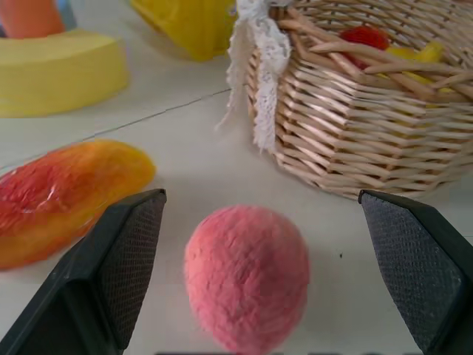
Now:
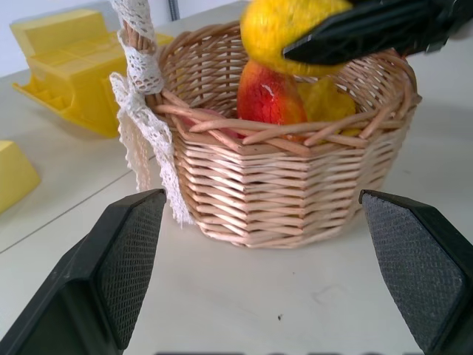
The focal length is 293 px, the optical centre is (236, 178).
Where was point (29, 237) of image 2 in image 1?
[115, 131]
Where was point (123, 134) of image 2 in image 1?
[233, 45]
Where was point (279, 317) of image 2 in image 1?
[341, 255]
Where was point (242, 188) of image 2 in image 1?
[343, 122]
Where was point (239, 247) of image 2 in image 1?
[311, 186]
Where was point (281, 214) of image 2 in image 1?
[369, 161]
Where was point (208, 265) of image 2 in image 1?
[278, 194]
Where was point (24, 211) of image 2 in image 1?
[112, 108]
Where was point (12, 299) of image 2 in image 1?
hidden
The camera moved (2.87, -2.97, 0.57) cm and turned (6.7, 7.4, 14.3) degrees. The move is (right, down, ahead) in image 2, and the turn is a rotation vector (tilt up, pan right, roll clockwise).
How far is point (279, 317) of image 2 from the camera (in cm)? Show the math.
Same point in image 1: (341, 255)
Lens distortion: small
Without the rotation = (341, 255) rotated by (-6.7, -7.4, -14.3) degrees = (323, 265)
Shift in y = 265 - 317 = -52 px
Pixels from centre = 265 - 178 = 87 px
Depth = (focal length * move down - pixels from centre * move ahead) / shift = (293 * (-2.97) - 87 * 0.57) / (-52) = (-870.21 - 49.59) / (-52) = -919.8 / (-52) = 17.7 cm
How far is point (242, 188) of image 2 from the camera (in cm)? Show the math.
Same point in image 1: (343, 122)
Lens distortion: small
Without the rotation = (343, 122) rotated by (-6.7, -7.4, -14.3) degrees = (289, 139)
Shift in y = 139 - 188 = -49 px
Pixels from centre = 139 - 178 = -39 px
Depth = (focal length * move down - pixels from centre * move ahead) / shift = (293 * (-2.97) - (-39) * 0.57) / (-49) = (-870.21 - (-22.23)) / (-49) = -847.98 / (-49) = 17.3 cm
